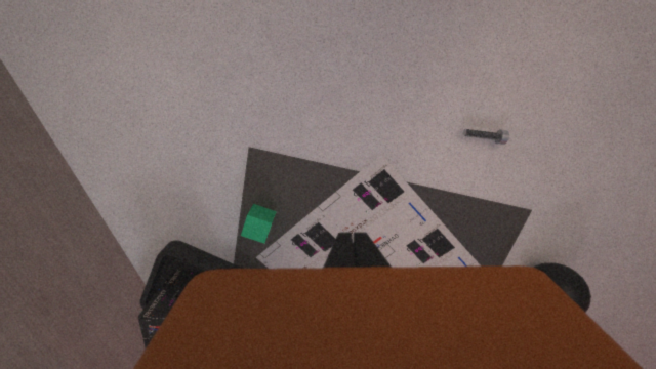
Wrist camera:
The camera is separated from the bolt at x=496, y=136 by 32.9cm.
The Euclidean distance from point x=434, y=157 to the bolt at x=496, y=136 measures 6.5cm.
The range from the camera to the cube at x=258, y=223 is 35.6cm.
